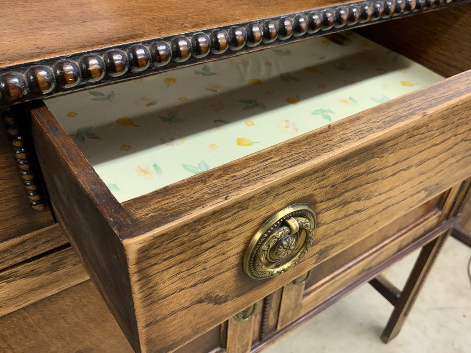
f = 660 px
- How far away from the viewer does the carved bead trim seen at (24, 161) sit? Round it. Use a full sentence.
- Seen from the camera, the carved bead trim seen at (24, 161) lies at a depth of 26 in.
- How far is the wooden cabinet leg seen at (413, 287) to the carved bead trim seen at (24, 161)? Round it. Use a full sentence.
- From the wooden cabinet leg seen at (413, 287) to the carved bead trim seen at (24, 161) it is 34 in.
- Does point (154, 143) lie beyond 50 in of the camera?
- no
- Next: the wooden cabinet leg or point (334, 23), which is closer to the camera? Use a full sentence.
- Measured from the camera, the closer of the wooden cabinet leg and point (334, 23) is point (334, 23).
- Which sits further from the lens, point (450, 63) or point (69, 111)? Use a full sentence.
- Out of point (69, 111) and point (450, 63), the one further from the camera is point (450, 63).
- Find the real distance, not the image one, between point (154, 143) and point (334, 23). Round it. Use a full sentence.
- A straight line from point (154, 143) to point (334, 23) would be 10 in long.
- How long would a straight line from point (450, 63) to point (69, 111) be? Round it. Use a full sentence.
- In the real scene, point (450, 63) and point (69, 111) are separated by 21 in, point to point.
